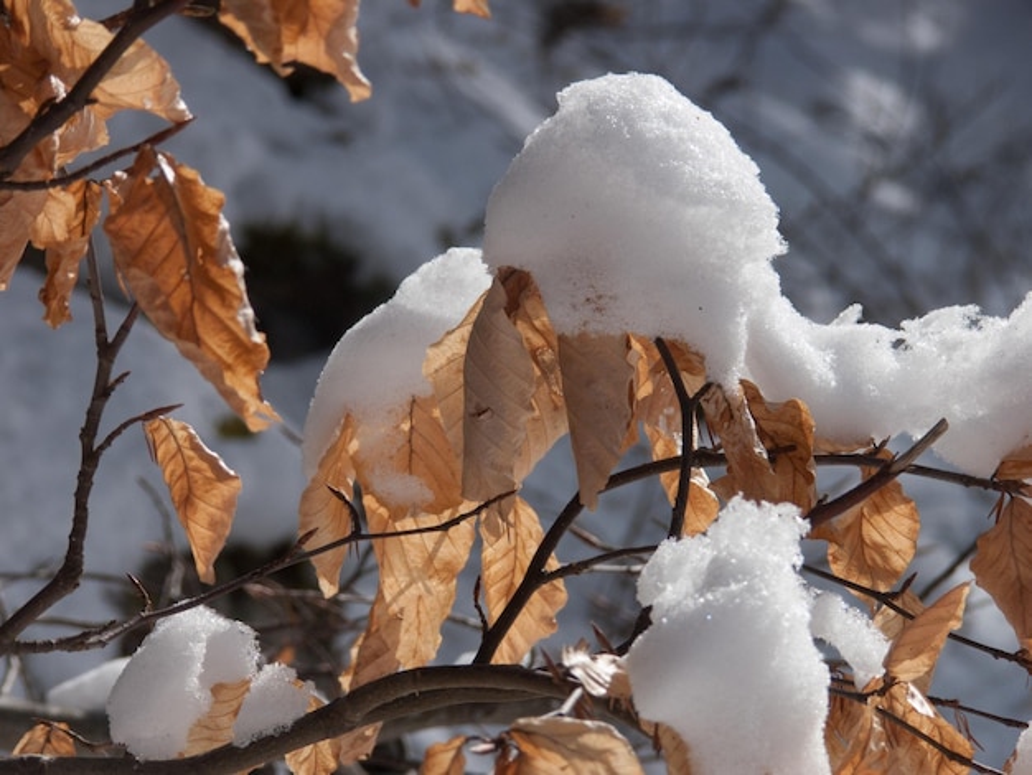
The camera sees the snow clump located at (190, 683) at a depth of 23.0 in.
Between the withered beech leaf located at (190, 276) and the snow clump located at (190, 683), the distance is 6.3 in.
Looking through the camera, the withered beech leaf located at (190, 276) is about 18.9 in away.
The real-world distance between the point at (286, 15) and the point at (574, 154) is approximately 3.4 in.
